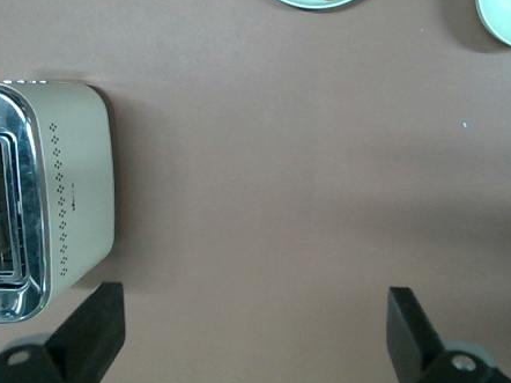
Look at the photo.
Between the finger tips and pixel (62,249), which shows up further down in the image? the finger tips
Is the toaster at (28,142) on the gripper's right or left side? left
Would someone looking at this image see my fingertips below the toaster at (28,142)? yes
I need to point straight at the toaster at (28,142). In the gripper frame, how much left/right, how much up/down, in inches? 9.5 in left, 1.5 in up
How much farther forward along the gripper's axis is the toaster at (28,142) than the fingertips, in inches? 10.8 in
